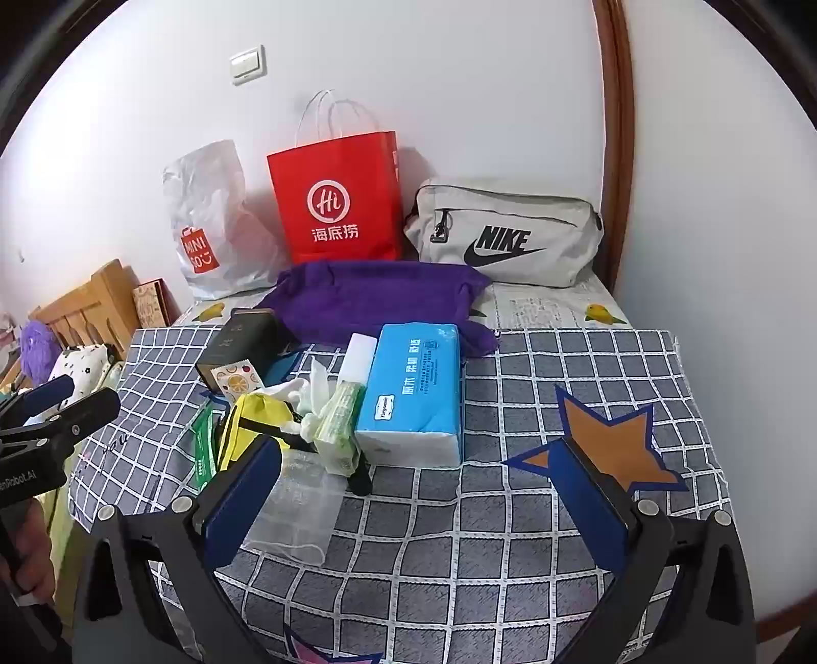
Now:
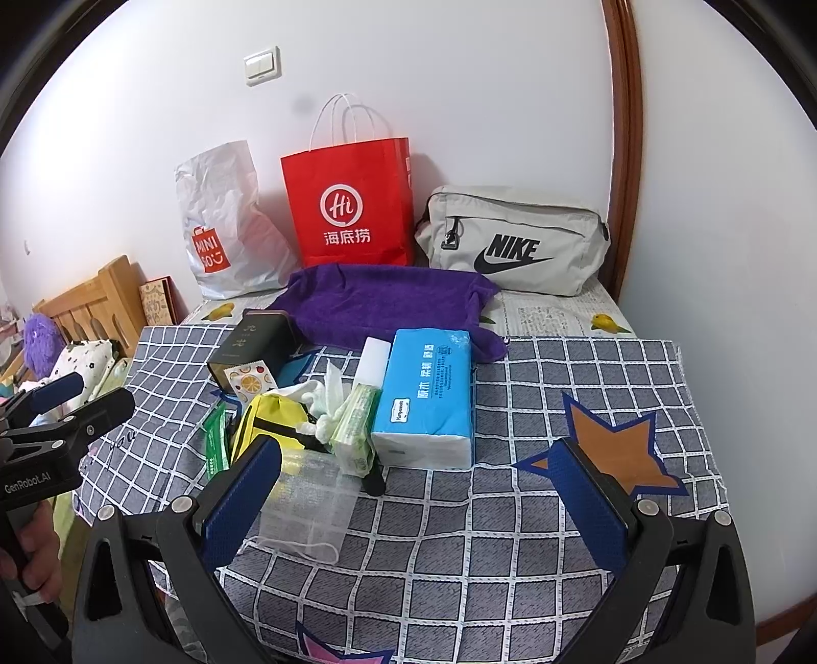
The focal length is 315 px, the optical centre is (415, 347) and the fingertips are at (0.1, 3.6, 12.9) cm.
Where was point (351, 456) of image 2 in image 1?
[335, 455]
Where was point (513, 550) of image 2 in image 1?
[504, 551]
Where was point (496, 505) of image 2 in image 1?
[485, 504]
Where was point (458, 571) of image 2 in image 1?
[446, 573]
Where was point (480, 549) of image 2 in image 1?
[469, 550]
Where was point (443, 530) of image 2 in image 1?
[430, 531]
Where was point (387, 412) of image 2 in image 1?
[371, 409]
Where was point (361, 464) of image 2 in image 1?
[345, 463]
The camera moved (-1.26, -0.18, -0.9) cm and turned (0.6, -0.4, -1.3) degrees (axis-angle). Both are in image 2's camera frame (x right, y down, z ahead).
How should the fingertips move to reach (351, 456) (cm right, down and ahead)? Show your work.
Match in image 1: (335, 455)
Lens distortion: too large to triangulate
Depth by eye ≈ 25.5 cm
Right of the camera ≈ -5.5 cm
Down from the camera ≈ 9.3 cm
Offset = (right, down, depth) - fingertips = (-5.5, 9.3, 25.5) - (0.1, 3.6, 12.9) = (-5.6, 5.7, 12.6) cm
Between the fingers? no
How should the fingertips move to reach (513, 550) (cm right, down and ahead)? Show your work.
Match in image 1: (504, 551)
Lens distortion: too large to triangulate
Depth by eye ≈ 21.0 cm
Right of the camera ≈ 8.1 cm
Down from the camera ≈ 16.6 cm
Offset = (right, down, depth) - fingertips = (8.1, 16.6, 21.0) - (0.1, 3.6, 12.9) = (8.0, 13.0, 8.1) cm
Between the fingers? no
